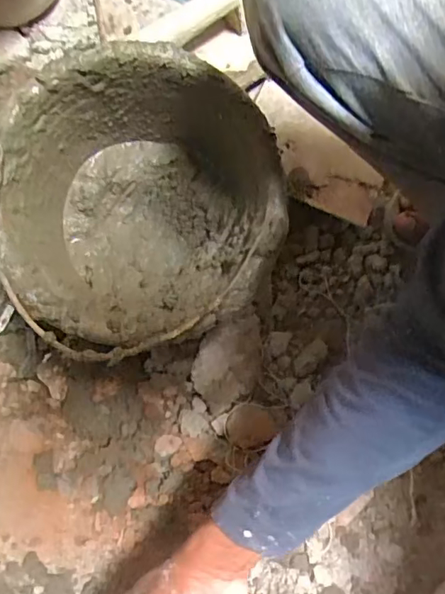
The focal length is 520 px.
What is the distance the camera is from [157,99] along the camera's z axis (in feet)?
1.649

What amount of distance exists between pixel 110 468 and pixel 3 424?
125 mm

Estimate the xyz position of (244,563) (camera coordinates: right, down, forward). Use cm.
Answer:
(1.7, 20.2, 38.8)

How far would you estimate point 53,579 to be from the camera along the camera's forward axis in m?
0.504

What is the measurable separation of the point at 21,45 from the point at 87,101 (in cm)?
27.2

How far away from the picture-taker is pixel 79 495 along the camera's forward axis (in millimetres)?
521

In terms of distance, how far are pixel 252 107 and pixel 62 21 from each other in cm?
38.4

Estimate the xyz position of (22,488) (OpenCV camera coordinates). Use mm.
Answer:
(-204, 194, 524)

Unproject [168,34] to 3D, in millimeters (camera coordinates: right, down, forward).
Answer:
(-61, -294, 602)

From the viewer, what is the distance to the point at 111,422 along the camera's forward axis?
0.531 metres

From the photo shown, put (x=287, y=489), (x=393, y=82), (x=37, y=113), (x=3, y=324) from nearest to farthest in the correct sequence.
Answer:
(x=393, y=82) < (x=287, y=489) < (x=37, y=113) < (x=3, y=324)

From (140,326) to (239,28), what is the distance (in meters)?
0.397

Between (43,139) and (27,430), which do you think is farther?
(27,430)

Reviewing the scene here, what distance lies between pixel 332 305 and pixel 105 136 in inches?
11.87

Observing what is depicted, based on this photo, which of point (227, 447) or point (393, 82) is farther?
point (227, 447)

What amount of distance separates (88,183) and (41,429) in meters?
0.262

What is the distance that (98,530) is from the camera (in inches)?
19.98

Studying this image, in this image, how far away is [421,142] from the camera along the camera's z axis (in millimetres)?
365

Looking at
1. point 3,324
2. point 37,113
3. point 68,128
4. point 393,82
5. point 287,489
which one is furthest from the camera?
point 3,324

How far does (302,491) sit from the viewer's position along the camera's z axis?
0.374 m

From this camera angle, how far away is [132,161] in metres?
0.555

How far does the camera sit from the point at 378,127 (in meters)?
0.353
